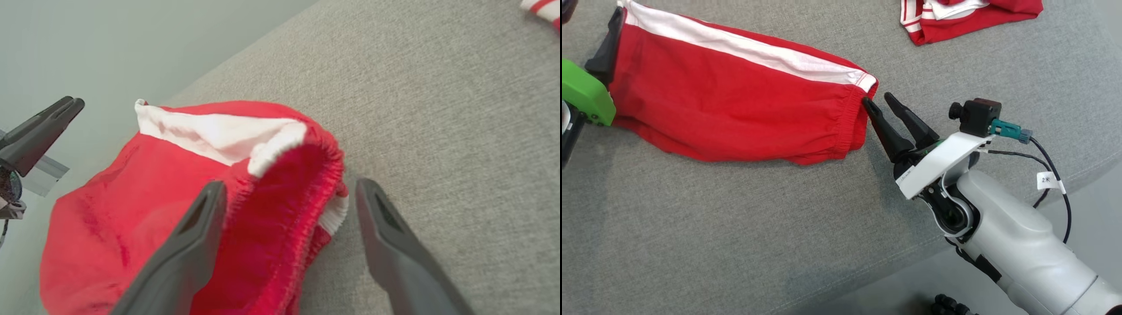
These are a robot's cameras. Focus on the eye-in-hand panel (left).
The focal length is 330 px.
(1) Calculate the distance from the bunched waistband at pixel 285,223 to the spot at 367,3. Measure in centimetres. A rough figure will do. Format: JSON
Solution: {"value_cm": 21}
(2) The bunched waistband at pixel 285,223 closer than the spot at 406,66? Format: JSON
Solution: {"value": true}
(3) Is the spot at 367,3 farther from the camera than the spot at 545,279, or is it the other way around? Format: JSON
Solution: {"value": "spot at 367,3"}
(4) Which of the spot at 280,195 and the spot at 190,262 is at the greater distance from the camera? Format: JSON
Solution: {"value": "spot at 280,195"}
(5) distance from camera to the spot at 500,266, in centimetres? A rough figure will do. Format: JSON
Solution: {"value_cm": 11}
(6) Length of the straight line joining the spot at 500,266 and the spot at 190,262, in centimetres? A rough figure will do. Format: JSON
Solution: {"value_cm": 10}
(7) Find the depth of the spot at 498,291. Measure in centimetres. A rough figure will do. Format: JSON
Solution: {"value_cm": 10}
